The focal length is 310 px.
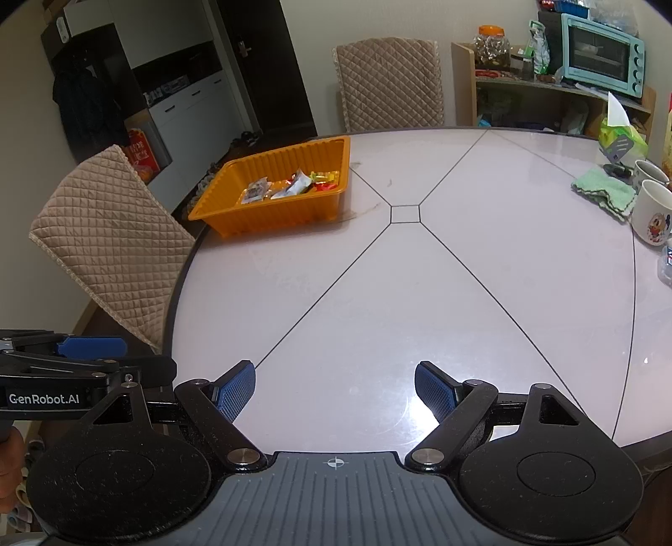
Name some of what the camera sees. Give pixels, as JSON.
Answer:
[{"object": "light blue toaster oven", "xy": [603, 55]}]

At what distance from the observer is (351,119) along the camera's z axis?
4.048ft

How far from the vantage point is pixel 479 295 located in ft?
1.146

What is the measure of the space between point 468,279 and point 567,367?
0.539 feet

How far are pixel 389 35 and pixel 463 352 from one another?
146.1cm

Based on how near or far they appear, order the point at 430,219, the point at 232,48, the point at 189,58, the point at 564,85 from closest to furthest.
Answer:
the point at 430,219 → the point at 564,85 → the point at 189,58 → the point at 232,48

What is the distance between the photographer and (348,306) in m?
0.380

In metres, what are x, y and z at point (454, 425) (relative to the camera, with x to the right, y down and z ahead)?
(0.029, 0.033, 0.068)

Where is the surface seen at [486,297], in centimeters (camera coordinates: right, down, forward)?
(17.8, 0.9, 34.5)

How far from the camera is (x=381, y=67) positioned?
1044mm

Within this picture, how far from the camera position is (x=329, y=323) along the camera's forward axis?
369 millimetres

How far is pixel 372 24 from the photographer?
1.046 metres

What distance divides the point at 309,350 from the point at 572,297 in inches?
13.12

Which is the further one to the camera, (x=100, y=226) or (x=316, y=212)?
(x=100, y=226)

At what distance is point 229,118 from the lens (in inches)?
106.29

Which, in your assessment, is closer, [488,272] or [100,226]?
[488,272]

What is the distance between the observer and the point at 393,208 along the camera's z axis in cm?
49.1
